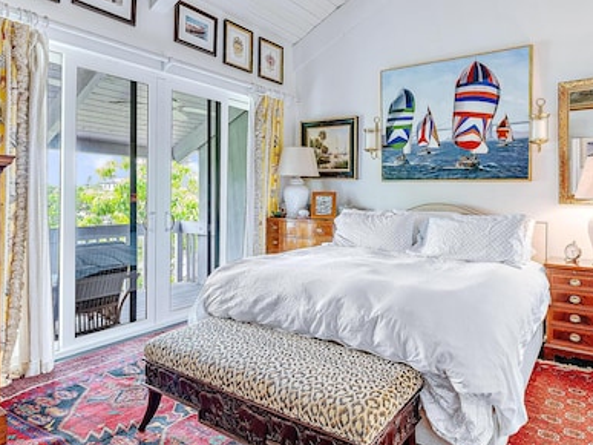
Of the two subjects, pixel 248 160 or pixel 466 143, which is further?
pixel 248 160

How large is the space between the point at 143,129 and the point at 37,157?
940mm

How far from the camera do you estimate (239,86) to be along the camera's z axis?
4.38 metres

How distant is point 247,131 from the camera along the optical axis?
4.59 meters

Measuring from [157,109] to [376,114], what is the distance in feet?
6.84

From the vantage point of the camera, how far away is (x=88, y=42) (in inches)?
129

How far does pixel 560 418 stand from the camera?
7.21 feet

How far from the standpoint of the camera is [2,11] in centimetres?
280

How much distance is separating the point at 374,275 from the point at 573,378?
1619mm

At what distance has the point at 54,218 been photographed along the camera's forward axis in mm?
3310

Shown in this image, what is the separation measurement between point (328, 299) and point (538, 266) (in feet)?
6.18

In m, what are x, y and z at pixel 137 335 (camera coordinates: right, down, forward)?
(-1.31, 0.94, 3.81)

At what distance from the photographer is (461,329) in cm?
174

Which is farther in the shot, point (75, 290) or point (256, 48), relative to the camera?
point (256, 48)

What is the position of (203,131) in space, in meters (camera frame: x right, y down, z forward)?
(-0.88, -0.90, 4.27)

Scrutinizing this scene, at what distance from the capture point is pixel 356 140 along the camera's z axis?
445 cm

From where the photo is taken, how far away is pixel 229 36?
424 centimetres

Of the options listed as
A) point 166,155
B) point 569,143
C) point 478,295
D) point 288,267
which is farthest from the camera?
point 166,155

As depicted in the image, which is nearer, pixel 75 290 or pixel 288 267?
pixel 288 267

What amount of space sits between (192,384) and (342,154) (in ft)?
10.2

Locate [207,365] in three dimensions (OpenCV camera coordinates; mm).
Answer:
(-371, 618, 1936)

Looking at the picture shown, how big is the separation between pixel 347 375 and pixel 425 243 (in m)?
1.90

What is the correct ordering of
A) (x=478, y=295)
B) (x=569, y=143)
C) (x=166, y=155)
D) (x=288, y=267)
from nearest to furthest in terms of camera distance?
(x=478, y=295) → (x=288, y=267) → (x=569, y=143) → (x=166, y=155)
